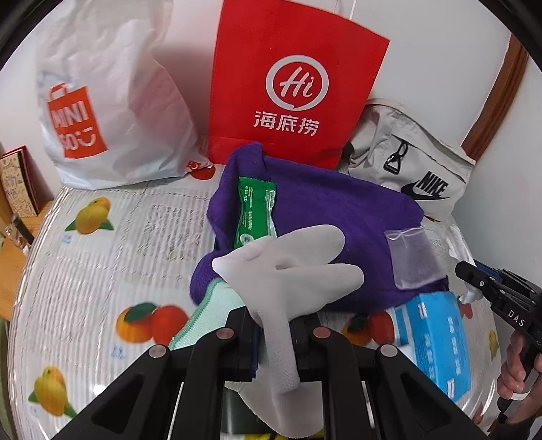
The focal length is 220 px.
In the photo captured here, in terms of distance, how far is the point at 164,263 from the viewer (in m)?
0.223

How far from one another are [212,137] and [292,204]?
0.160 meters

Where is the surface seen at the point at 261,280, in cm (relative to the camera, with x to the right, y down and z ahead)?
(-0.5, 2.9, 10.1)

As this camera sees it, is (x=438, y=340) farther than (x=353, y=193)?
No

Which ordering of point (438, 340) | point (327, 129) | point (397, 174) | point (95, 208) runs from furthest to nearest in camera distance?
1. point (397, 174)
2. point (327, 129)
3. point (95, 208)
4. point (438, 340)

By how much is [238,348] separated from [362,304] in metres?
0.190

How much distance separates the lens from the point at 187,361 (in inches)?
2.54

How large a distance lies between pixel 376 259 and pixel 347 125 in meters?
0.212

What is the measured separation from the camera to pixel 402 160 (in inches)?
13.14

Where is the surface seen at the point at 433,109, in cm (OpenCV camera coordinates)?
(41.8, -29.6, 39.6)

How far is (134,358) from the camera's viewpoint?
15.0 centimetres

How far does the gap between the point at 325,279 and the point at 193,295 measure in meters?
0.140

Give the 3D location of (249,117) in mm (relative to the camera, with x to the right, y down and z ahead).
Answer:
(-31, -148, 291)

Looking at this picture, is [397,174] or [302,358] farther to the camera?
[397,174]

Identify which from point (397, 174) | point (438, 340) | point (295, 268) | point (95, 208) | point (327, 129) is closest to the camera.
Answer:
point (295, 268)

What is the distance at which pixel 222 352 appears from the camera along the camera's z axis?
68 mm

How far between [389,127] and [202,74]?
1.098 ft

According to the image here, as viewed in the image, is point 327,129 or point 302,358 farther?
point 327,129

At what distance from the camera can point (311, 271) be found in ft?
0.362

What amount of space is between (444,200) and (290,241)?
1.486ft

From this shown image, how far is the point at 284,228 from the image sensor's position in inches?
11.31

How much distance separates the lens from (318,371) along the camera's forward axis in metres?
0.063

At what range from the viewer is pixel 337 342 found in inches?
2.72
